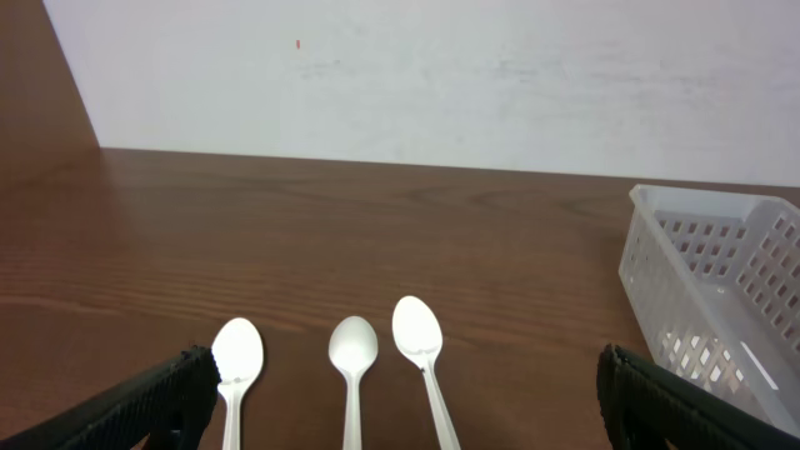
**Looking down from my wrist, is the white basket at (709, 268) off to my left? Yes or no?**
no

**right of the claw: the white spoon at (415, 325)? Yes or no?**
yes

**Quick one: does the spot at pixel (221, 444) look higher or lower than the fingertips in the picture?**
lower

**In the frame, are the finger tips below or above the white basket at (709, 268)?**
below

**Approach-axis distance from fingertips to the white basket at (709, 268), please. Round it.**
about 26 cm

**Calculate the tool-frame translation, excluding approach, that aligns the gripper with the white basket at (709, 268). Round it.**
29 cm right, 13 cm down

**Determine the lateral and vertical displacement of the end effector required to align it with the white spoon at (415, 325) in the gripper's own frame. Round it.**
1 cm right, 14 cm down

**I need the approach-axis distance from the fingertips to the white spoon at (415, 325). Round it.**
about 18 cm

